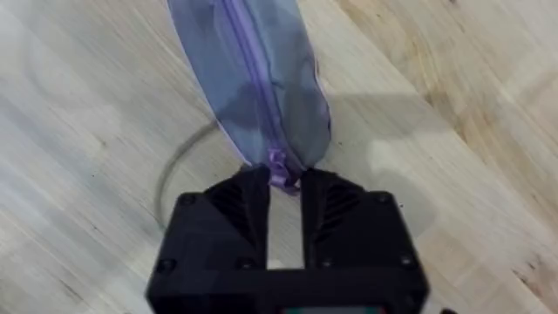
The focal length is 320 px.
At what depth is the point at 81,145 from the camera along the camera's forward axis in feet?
0.868

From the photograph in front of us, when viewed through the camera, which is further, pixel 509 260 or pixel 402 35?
pixel 509 260

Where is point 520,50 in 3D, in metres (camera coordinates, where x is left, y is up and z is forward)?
(-0.188, 0.081, 0.252)

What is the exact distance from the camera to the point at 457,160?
0.267 meters

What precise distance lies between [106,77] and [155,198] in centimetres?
10.6

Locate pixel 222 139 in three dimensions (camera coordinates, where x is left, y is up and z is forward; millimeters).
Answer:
(50, 11, 264)

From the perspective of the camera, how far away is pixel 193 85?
0.257 metres

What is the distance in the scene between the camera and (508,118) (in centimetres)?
26.1

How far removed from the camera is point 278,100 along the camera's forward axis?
0.188m

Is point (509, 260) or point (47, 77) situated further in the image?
point (509, 260)

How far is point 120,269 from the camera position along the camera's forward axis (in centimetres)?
28.3

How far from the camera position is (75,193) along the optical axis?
272 mm

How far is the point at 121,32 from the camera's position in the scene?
25.0cm

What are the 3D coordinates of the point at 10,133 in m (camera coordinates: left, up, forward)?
(0.225, 0.015, 0.263)

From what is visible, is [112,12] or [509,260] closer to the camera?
[112,12]

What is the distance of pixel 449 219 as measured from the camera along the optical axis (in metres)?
0.275

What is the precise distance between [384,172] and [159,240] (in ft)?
0.664

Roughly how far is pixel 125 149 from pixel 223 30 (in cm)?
14.3

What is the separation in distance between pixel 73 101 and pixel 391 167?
0.267 metres

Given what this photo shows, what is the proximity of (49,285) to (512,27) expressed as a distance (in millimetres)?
447

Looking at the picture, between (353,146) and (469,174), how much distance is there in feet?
0.332
